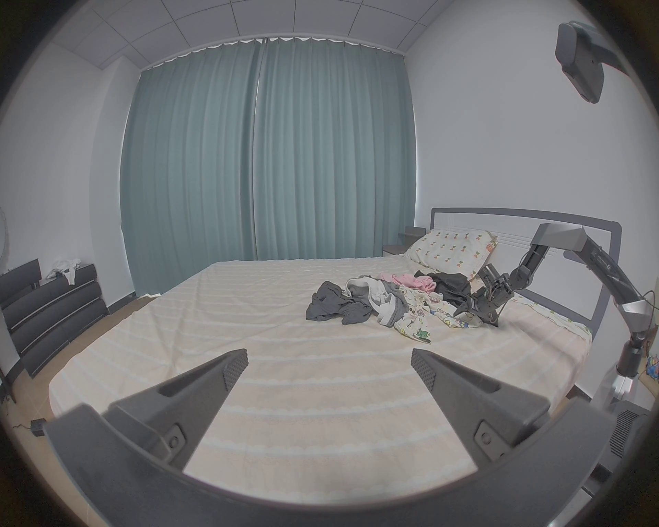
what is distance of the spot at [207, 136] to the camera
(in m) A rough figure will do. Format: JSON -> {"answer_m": 1.25}
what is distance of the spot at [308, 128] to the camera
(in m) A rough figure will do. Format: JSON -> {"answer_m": 1.41}
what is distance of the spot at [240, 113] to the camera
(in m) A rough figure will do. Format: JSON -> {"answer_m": 1.24}
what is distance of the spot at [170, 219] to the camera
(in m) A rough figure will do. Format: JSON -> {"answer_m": 1.38}
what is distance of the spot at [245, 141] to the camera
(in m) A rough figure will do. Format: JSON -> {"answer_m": 1.34}
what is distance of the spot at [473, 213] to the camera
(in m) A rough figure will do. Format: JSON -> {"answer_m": 1.03}
